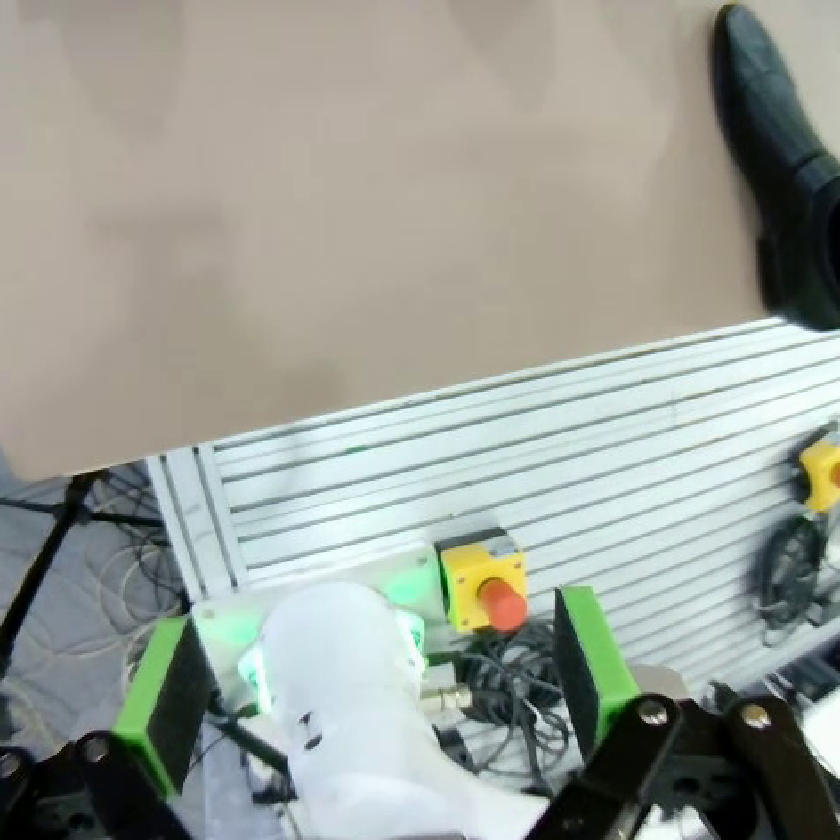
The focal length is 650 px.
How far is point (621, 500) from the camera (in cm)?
67.1
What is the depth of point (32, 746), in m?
1.48
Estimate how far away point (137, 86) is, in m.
0.33
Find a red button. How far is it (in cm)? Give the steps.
Position in the image: (506, 609)
Edges: (481, 585), (520, 624)
Span in pixels = √((520 - 481)² + (624 - 585)²) = 55 px
True span ≈ 5.1 cm
Depth = focal length · true span / span in pixels = 650 · 5.1 / 55 = 60.3 cm
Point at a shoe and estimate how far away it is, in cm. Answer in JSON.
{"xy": [812, 248], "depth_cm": 38.8}
